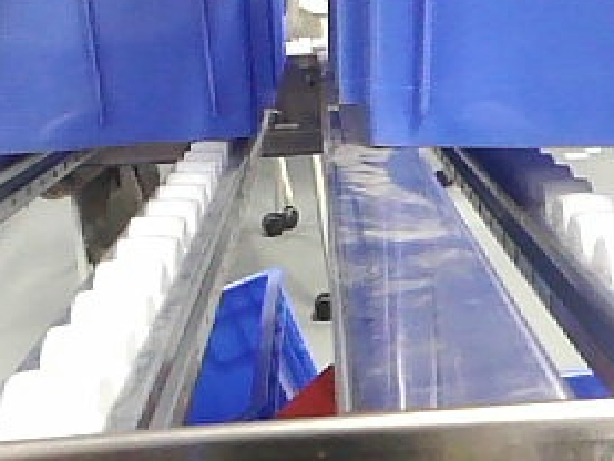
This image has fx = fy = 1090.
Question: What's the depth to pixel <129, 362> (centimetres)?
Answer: roughly 31.8 cm

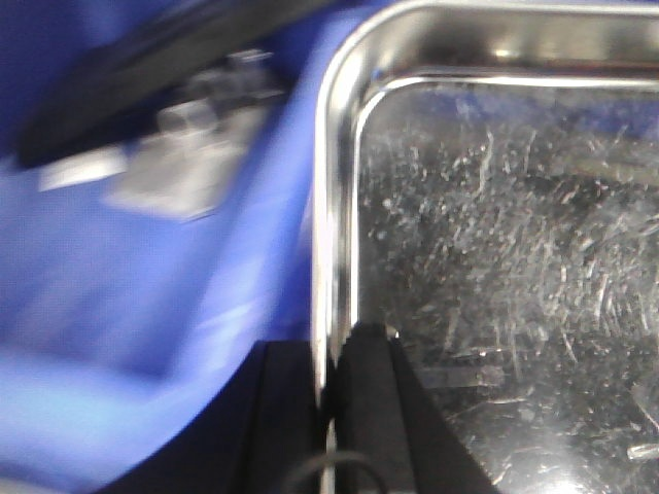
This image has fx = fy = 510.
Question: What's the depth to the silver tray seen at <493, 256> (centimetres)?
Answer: roughly 15.1 cm

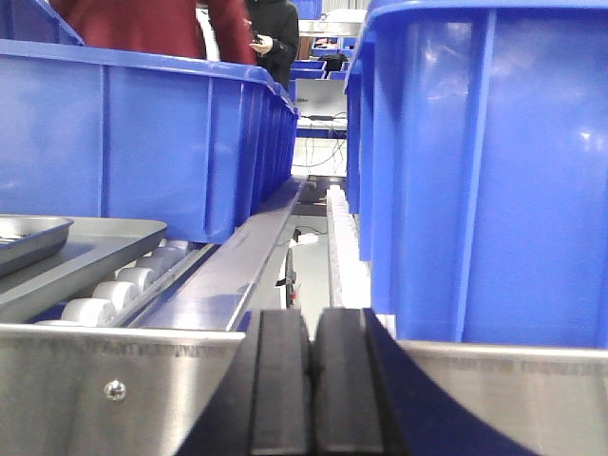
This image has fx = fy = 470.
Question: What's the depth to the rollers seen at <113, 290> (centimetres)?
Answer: roughly 31.6 cm

